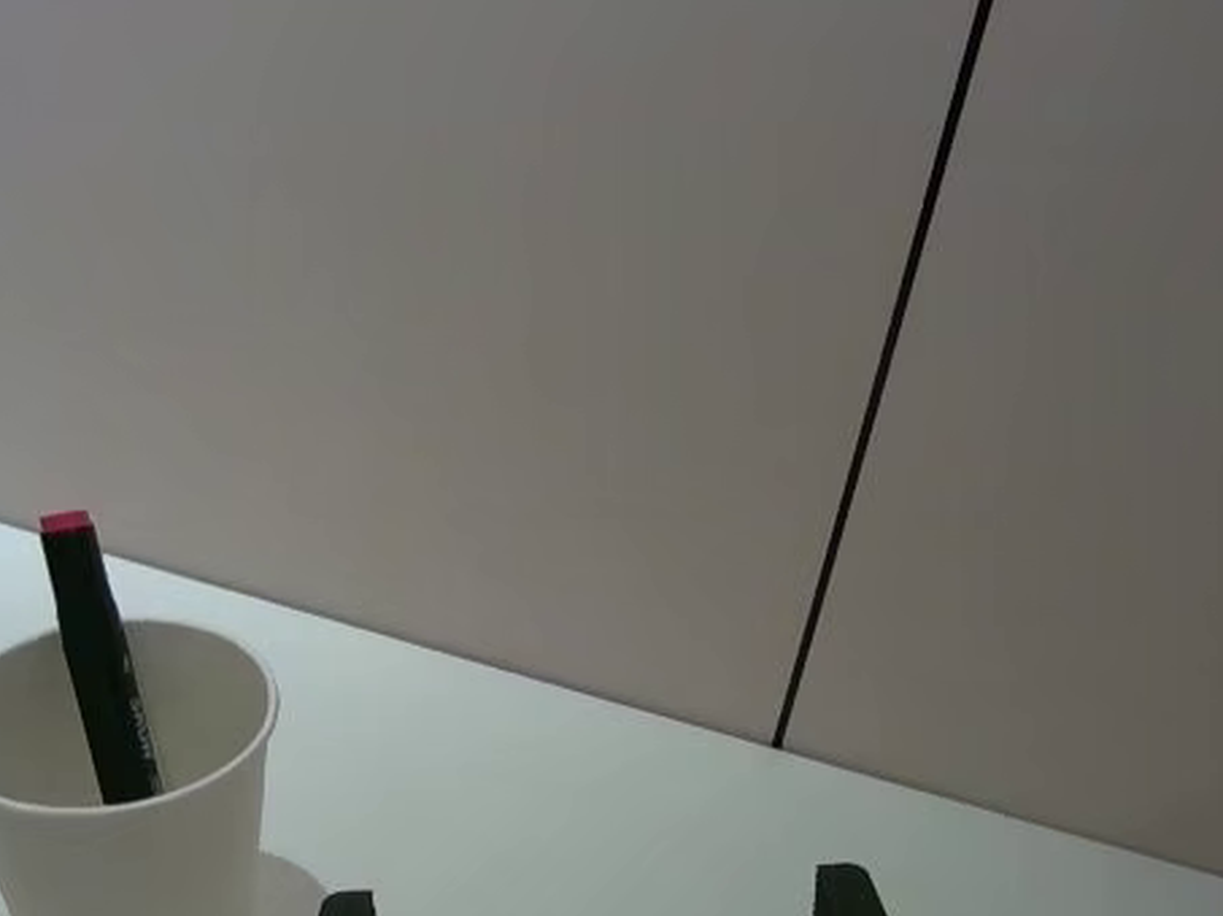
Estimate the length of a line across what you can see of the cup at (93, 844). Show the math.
True size ≈ 7.6 cm
Endpoints: (0, 887), (263, 767)
Size in pixels = √((263 − 0)² + (887 − 767)²) = 289 px
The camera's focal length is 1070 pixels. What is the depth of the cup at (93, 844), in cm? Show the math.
Depth = focal length × true size ÷ size in pixels = 1070 × 7.6 ÷ 289 = 28.1 cm
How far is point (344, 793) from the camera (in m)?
0.440
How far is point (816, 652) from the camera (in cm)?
47.0
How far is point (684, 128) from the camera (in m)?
0.382
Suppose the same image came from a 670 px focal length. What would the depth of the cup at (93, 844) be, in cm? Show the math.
Depth = focal length × true size ÷ size in pixels = 670 × 7.6 ÷ 289 = 17.6 cm
